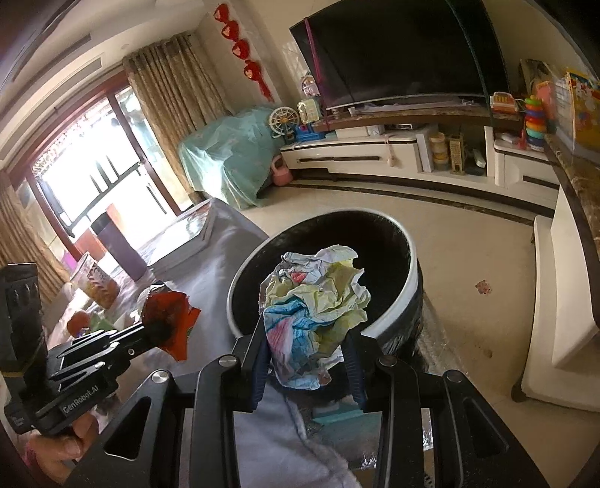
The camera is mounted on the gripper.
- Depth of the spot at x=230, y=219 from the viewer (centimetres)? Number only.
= 49.0
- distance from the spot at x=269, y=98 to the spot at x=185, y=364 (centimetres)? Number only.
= 195.4
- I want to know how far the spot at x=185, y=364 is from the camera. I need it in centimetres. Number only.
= 20.7
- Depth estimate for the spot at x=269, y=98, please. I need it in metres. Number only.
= 1.557
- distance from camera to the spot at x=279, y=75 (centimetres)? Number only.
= 141.7
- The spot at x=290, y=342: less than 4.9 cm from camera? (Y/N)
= N
